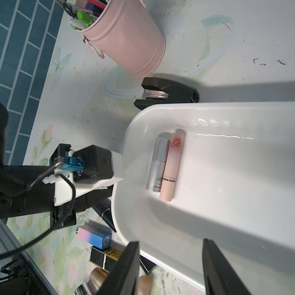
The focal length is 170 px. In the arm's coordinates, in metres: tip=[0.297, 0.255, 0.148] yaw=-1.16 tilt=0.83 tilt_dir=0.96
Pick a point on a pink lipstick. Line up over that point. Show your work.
Pink lipstick: at (172, 168)
Going straight down, the gripper lands at: (221, 217)
Offset right in the picture: about -0.060 m
Offset up in the picture: about 0.059 m
Picture right, in the arm's axes = (cos(yaw), sin(yaw)) = (cos(-1.16), sin(-1.16)) = (0.399, -0.917)
Picture up, in the arm's axes = (-sin(yaw), cos(yaw)) = (0.917, 0.399)
Move = offset right * picture right + offset up * picture up = -0.060 * (0.399, -0.917) + 0.059 * (0.917, 0.399) = (0.030, 0.079) m
Target = tip + move = (0.297, 0.255) + (0.030, 0.079) = (0.327, 0.334) m
Distance to move = sqrt(0.030^2 + 0.079^2) = 0.085 m
Lined up to begin with (within 0.02 m)? 0.085 >= 0.02, so no
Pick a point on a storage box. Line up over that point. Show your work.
Storage box: at (260, 107)
Going straight down, the gripper lands at: (221, 217)
Offset right in the picture: about 0.056 m
Offset up in the picture: about 0.103 m
Picture right, in the arm's axes = (cos(yaw), sin(yaw)) = (cos(-1.16), sin(-1.16)) = (0.399, -0.917)
Picture up, in the arm's axes = (-sin(yaw), cos(yaw)) = (0.917, 0.399)
Move = offset right * picture right + offset up * picture up = 0.056 * (0.399, -0.917) + 0.103 * (0.917, 0.399) = (0.117, -0.010) m
Target = tip + move = (0.297, 0.255) + (0.117, -0.010) = (0.414, 0.245) m
Distance to move = sqrt(0.117^2 + (-0.010)^2) = 0.117 m
Lined up to begin with (within 0.02 m)? 0.117 >= 0.02, so no
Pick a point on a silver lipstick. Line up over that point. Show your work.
Silver lipstick: at (158, 164)
Going straight down, the gripper lands at: (221, 217)
Offset right in the picture: about -0.081 m
Offset up in the picture: about 0.067 m
Picture right, in the arm's axes = (cos(yaw), sin(yaw)) = (cos(-1.16), sin(-1.16)) = (0.399, -0.917)
Picture up, in the arm's axes = (-sin(yaw), cos(yaw)) = (0.917, 0.399)
Move = offset right * picture right + offset up * picture up = -0.081 * (0.399, -0.917) + 0.067 * (0.917, 0.399) = (0.029, 0.101) m
Target = tip + move = (0.297, 0.255) + (0.029, 0.101) = (0.326, 0.356) m
Distance to move = sqrt(0.029^2 + 0.101^2) = 0.105 m
Lined up to begin with (within 0.02 m)? 0.105 >= 0.02, so no
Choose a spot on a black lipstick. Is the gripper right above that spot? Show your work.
Black lipstick: at (104, 208)
Going straight down, the gripper lands at: (221, 217)
Offset right in the picture: about -0.199 m
Offset up in the picture: about 0.002 m
Picture right, in the arm's axes = (cos(yaw), sin(yaw)) = (cos(-1.16), sin(-1.16)) = (0.399, -0.917)
Picture up, in the arm's axes = (-sin(yaw), cos(yaw)) = (0.917, 0.399)
Move = offset right * picture right + offset up * picture up = -0.199 * (0.399, -0.917) + 0.002 * (0.917, 0.399) = (-0.078, 0.183) m
Target = tip + move = (0.297, 0.255) + (-0.078, 0.183) = (0.219, 0.438) m
Distance to move = sqrt((-0.078)^2 + 0.183^2) = 0.199 m
Lined up (within 0.02 m)? 0.199 >= 0.02, so no
